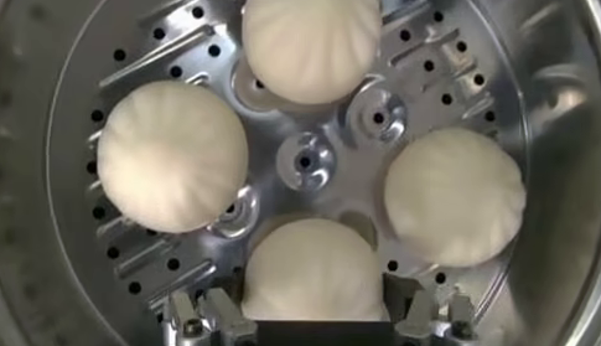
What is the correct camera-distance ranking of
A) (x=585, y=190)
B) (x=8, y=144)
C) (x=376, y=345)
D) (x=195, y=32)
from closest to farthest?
(x=376, y=345) < (x=8, y=144) < (x=585, y=190) < (x=195, y=32)

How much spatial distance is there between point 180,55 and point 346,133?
10.4 cm

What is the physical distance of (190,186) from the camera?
18.5 centimetres

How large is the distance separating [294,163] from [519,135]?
0.140 metres

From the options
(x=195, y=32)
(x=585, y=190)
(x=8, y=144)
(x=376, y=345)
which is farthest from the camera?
(x=195, y=32)

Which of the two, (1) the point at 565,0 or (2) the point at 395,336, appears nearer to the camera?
(2) the point at 395,336

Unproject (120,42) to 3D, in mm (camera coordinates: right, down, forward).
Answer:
(-100, -72, 224)

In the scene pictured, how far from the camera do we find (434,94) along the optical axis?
0.246 metres

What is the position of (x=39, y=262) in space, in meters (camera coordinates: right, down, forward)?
(-0.125, 0.043, 0.190)

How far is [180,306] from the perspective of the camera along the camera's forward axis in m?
0.157

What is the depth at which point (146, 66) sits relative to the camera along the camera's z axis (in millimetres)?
227

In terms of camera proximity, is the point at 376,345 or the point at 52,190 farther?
the point at 52,190

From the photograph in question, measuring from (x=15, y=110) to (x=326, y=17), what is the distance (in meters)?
0.150

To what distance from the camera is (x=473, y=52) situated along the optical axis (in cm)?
24.9

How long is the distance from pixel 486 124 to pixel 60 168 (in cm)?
24.7

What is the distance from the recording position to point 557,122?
225 millimetres

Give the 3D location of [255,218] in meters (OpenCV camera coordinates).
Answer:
(-0.026, 0.027, 0.234)

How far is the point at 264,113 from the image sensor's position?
235 mm

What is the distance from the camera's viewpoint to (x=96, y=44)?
221 millimetres

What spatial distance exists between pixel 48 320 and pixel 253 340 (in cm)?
10.0

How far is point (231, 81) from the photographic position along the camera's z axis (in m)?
0.232

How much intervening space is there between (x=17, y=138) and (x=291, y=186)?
139 mm

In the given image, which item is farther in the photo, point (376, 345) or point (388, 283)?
point (388, 283)
